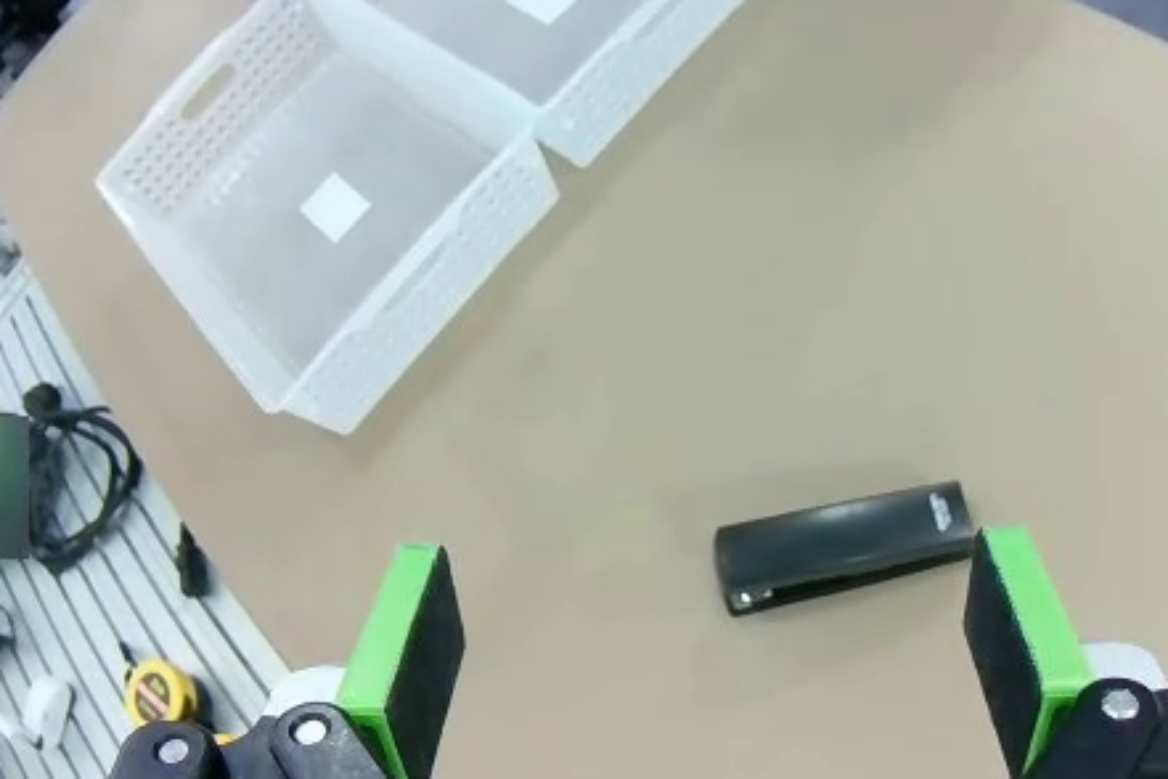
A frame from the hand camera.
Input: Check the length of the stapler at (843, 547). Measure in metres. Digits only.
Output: 0.113
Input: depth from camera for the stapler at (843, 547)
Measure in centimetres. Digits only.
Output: 40.2
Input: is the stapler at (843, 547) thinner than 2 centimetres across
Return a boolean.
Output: false
